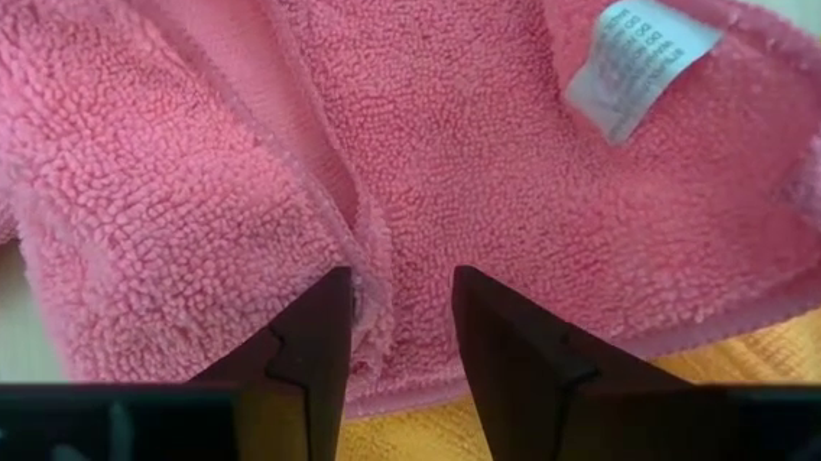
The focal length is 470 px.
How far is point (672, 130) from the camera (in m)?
0.104
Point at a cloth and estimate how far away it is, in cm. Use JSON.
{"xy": [778, 354], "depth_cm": 10.9}
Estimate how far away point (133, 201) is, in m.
0.100
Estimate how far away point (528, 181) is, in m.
0.123
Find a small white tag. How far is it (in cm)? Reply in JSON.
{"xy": [652, 41], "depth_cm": 9.7}
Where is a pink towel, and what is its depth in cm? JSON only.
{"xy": [231, 114], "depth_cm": 11.1}
